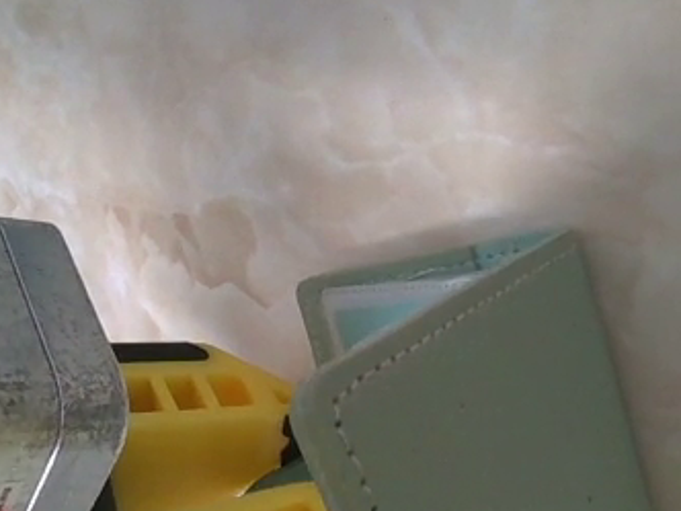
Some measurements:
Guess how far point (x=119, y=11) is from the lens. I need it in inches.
9.3 inches
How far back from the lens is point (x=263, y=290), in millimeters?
216 millimeters
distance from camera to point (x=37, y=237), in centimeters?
11.9 centimeters
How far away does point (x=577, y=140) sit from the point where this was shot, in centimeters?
13.7 centimeters
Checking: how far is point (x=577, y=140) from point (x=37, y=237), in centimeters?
8.7 centimeters
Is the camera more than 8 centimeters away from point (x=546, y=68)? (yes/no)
yes
